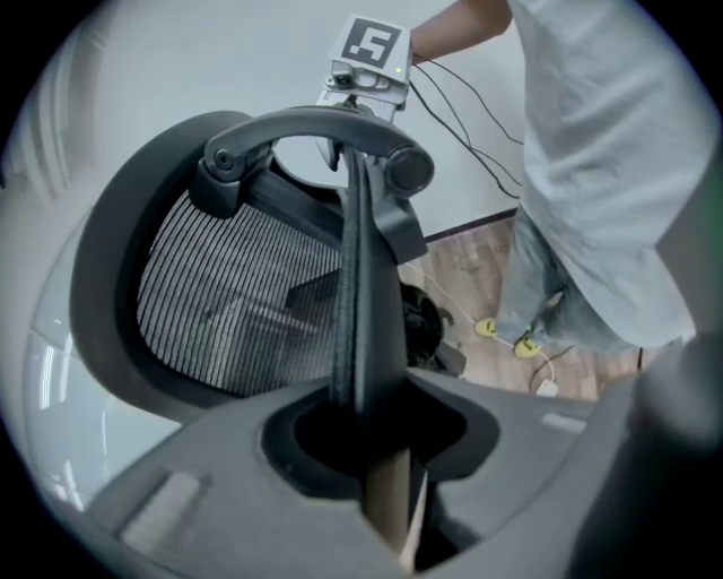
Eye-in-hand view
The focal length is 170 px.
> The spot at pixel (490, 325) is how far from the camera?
About 0.953 m.
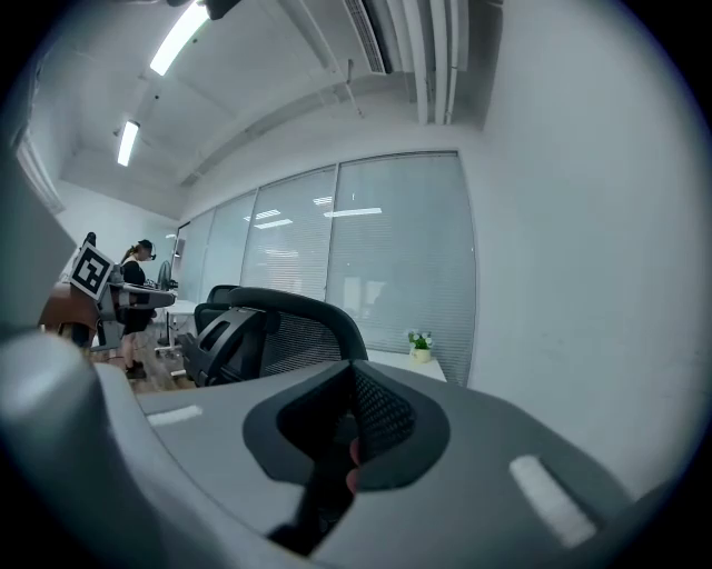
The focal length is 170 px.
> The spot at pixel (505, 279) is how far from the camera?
About 1.056 m.
